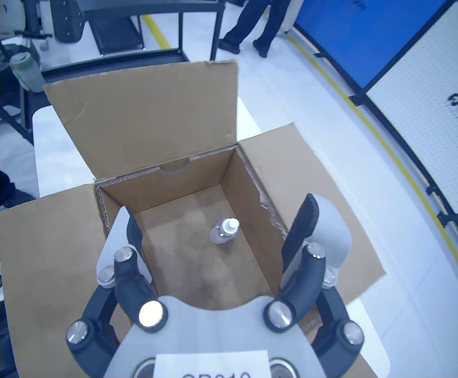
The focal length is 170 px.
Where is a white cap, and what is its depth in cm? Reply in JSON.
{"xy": [229, 226], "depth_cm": 28.1}
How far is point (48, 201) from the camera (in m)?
0.206
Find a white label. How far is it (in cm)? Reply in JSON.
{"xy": [234, 364], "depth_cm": 4.6}
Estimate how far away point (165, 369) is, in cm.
4.4
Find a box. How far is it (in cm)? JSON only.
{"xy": [155, 133], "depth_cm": 23.0}
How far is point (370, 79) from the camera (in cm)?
164.8
